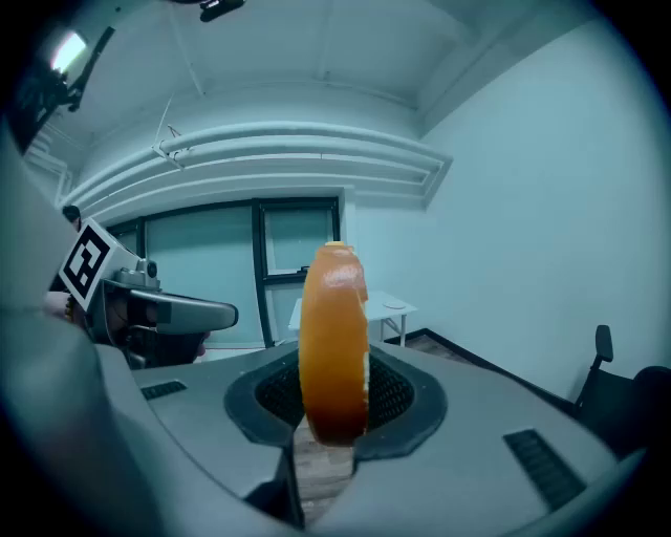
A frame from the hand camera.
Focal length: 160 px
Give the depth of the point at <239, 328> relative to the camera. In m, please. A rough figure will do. 1.65 meters.
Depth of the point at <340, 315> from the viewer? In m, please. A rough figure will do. 0.06 meters.
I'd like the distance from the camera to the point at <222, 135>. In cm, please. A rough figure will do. 78 centimeters.
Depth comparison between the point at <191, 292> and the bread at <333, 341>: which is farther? The point at <191, 292>.
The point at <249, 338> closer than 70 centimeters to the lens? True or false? False.
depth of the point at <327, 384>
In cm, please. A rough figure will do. 6 centimeters.
